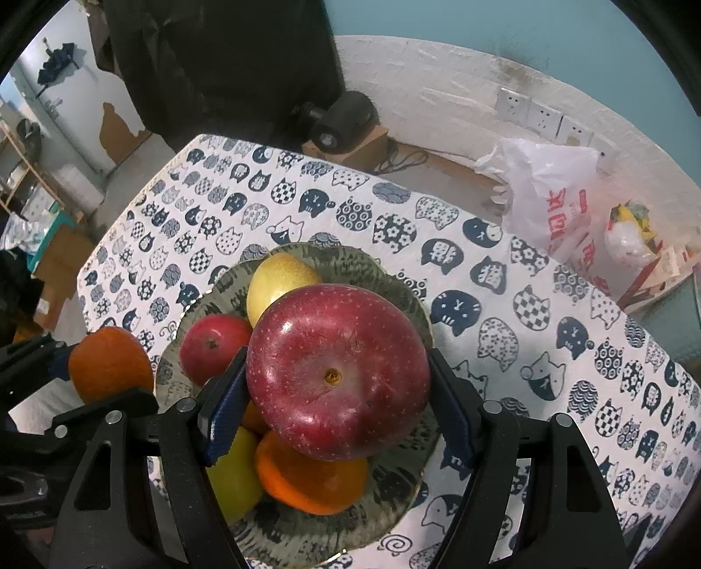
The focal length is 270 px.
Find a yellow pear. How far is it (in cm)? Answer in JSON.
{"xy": [280, 280], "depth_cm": 18.4}
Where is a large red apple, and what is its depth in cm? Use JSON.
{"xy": [337, 372], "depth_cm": 8.1}
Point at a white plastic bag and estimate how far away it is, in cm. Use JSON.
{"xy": [547, 197], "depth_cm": 41.8}
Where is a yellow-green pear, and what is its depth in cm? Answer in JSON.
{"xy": [234, 477], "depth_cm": 12.0}
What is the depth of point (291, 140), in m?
0.719
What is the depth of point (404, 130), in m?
0.750
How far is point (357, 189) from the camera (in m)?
0.273
